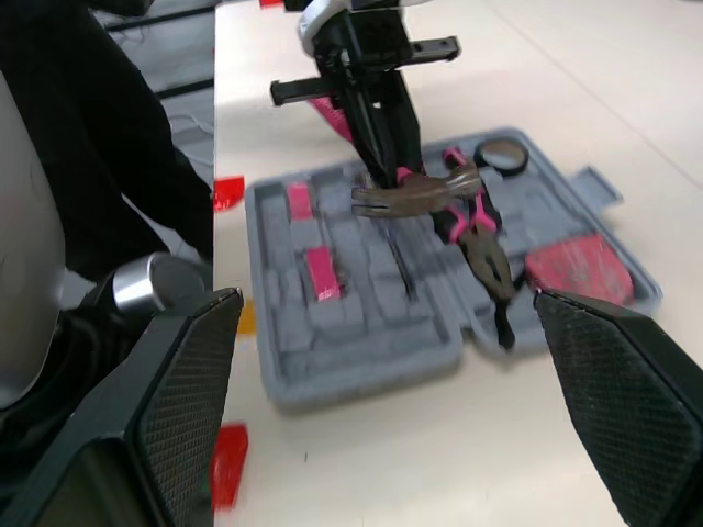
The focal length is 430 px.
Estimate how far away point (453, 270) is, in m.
0.283
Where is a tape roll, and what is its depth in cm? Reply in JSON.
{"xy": [502, 155], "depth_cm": 35.8}
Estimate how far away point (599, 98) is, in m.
0.431
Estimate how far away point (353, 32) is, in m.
0.241
